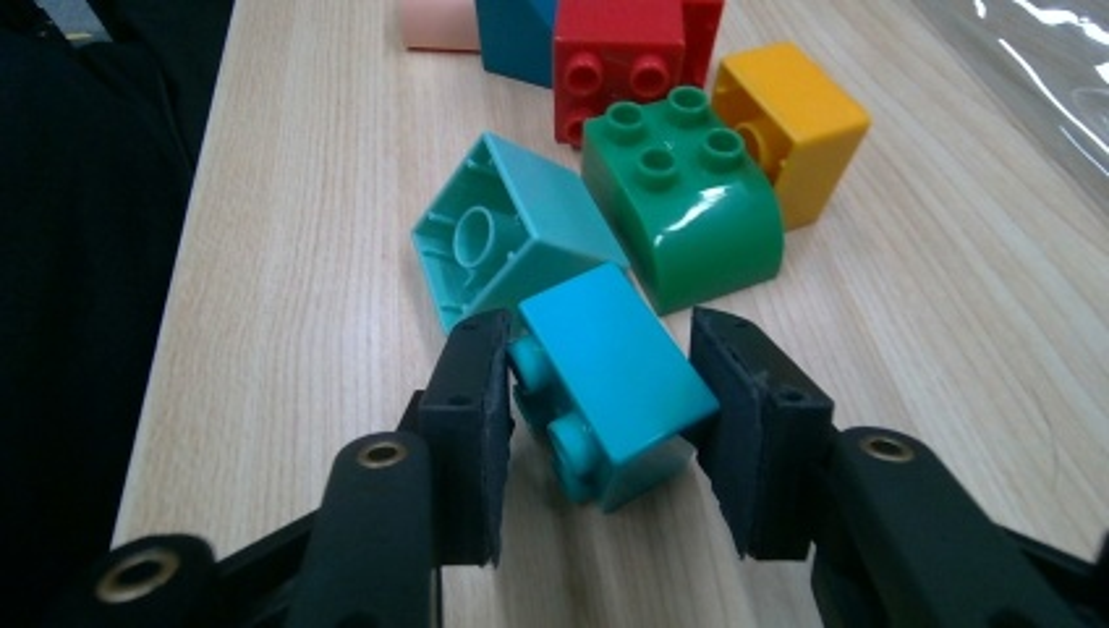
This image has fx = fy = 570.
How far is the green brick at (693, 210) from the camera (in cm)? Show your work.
Actual span ≈ 5.0 cm
Edge pixels: (633, 102), (737, 290)
Span in pixels = sqrt((737 - 633)^2 + (290 - 102)^2) = 215 px
Depth = focal length * actual span / span in pixels = 570 * 5.0 / 215 = 13.3 cm
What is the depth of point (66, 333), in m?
0.145
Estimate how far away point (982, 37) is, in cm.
18.4
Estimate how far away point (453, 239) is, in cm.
13.3
